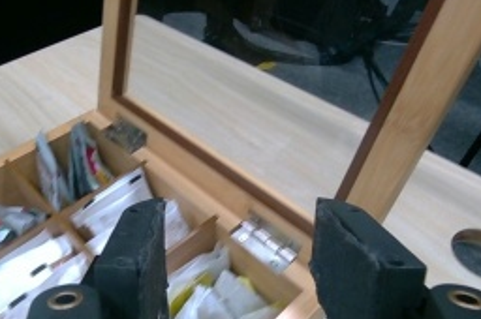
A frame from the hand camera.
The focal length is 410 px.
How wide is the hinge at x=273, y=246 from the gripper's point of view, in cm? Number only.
2.0
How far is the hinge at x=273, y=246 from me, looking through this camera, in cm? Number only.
23.4
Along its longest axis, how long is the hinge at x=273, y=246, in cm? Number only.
3.8
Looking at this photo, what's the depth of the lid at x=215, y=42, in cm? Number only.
23.8
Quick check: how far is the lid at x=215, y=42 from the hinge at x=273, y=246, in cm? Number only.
12.4
